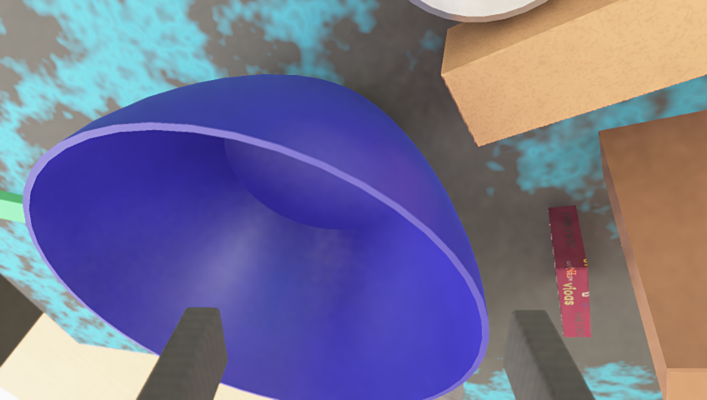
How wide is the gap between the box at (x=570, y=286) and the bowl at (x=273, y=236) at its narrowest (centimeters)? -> 5.4 centimeters
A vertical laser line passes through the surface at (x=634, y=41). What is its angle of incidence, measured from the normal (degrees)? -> 0 degrees
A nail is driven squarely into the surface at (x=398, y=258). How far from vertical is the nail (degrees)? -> 61 degrees
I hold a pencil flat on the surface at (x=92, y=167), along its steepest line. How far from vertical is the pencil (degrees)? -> 19 degrees
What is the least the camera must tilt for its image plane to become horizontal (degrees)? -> 46 degrees
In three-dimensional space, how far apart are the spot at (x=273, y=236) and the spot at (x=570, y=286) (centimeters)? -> 19.0 centimeters
